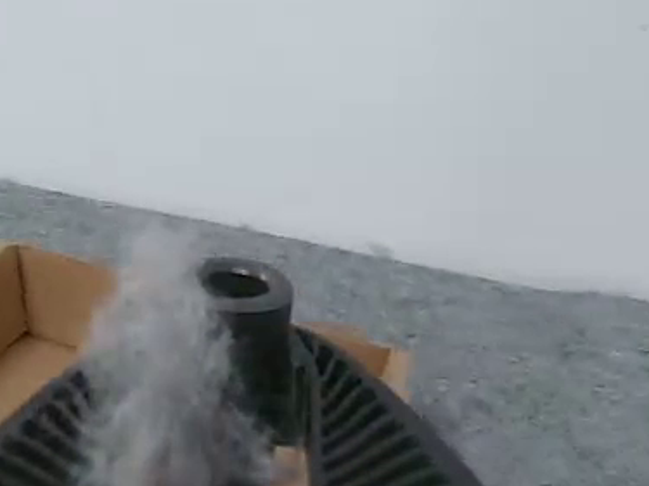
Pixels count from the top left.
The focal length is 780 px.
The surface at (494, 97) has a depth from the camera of 34.4 centimetres.
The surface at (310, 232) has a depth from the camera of 38.8 centimetres.
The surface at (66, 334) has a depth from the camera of 28.9 centimetres.
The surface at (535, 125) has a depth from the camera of 34.8 centimetres.
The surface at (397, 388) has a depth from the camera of 24.5 centimetres.
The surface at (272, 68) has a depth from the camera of 34.8 centimetres.
